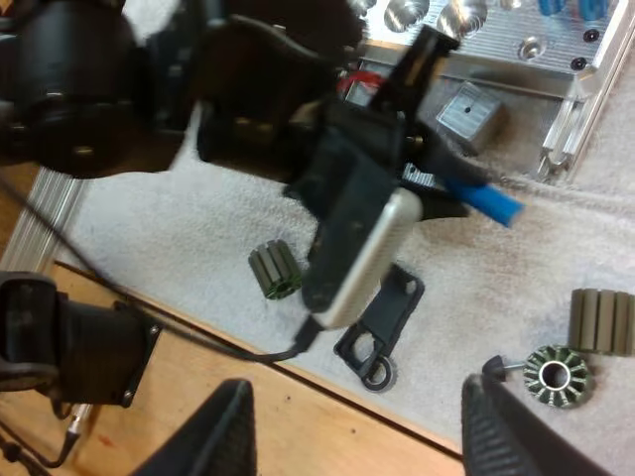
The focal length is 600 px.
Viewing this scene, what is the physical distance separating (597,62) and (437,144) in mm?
137

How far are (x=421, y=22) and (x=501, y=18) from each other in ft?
0.223

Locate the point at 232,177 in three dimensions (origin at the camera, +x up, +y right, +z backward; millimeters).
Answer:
(75, -98, -638)

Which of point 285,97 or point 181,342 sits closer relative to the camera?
point 285,97

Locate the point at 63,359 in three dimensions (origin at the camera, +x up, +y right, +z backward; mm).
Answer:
(-101, -237, -554)

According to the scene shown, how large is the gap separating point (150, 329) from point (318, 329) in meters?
0.363

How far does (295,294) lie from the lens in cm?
56.2

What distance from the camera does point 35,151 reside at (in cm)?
26.3

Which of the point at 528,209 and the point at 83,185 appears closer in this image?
the point at 528,209

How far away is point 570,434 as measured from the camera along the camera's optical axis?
0.420m

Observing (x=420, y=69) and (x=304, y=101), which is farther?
(x=420, y=69)

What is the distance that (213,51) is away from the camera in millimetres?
260

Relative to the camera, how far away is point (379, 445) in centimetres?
48.5

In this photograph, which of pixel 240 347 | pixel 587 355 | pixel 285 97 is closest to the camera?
pixel 285 97

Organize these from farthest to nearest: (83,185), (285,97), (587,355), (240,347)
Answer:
1. (83,185)
2. (240,347)
3. (587,355)
4. (285,97)

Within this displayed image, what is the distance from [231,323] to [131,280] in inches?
6.09

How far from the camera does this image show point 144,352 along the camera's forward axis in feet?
2.077

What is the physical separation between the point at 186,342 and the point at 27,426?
24.7 cm

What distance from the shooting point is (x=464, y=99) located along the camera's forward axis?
493mm

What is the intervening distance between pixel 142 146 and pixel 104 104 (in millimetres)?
30

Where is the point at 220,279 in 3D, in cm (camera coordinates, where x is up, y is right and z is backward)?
(-3.1, -10.5, -61.0)

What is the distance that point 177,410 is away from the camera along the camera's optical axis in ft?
1.960

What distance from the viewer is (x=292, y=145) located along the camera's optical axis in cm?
33.0
